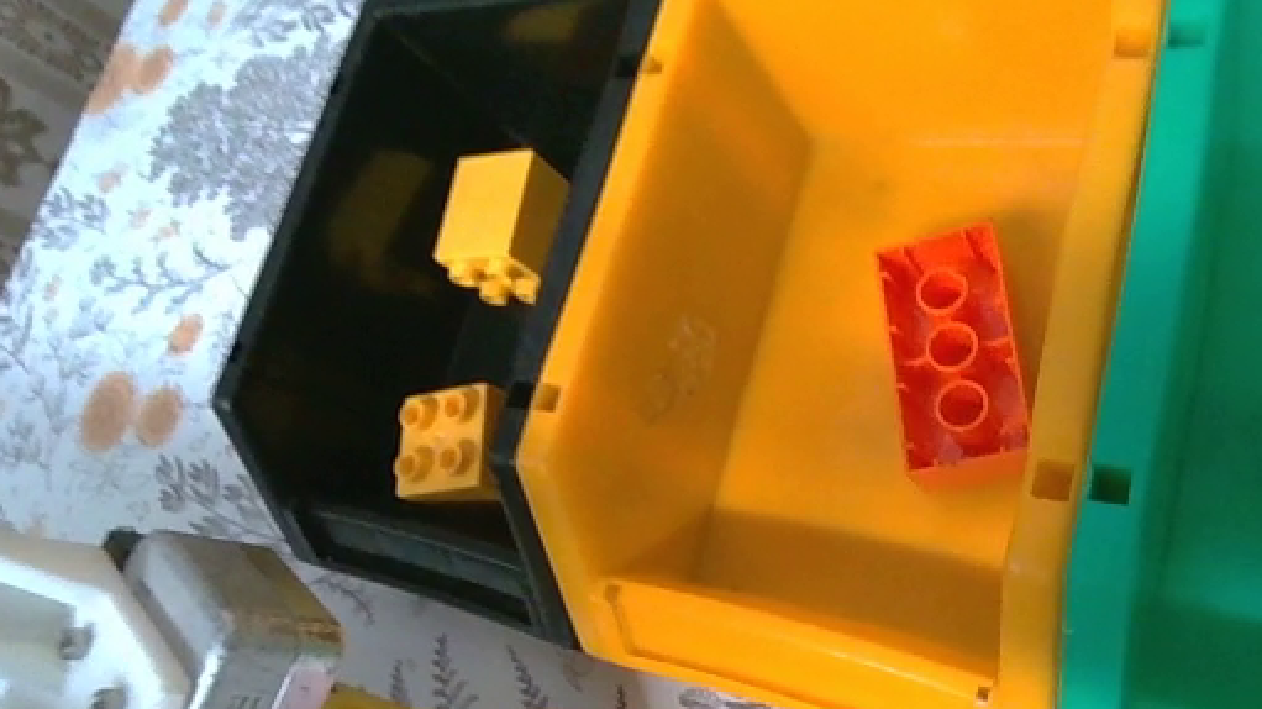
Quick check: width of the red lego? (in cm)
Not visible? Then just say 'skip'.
3.0
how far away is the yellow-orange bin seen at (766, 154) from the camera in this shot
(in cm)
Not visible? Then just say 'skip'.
28.0
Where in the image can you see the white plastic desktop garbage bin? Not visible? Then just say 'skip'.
skip
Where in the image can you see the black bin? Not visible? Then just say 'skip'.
(359, 300)
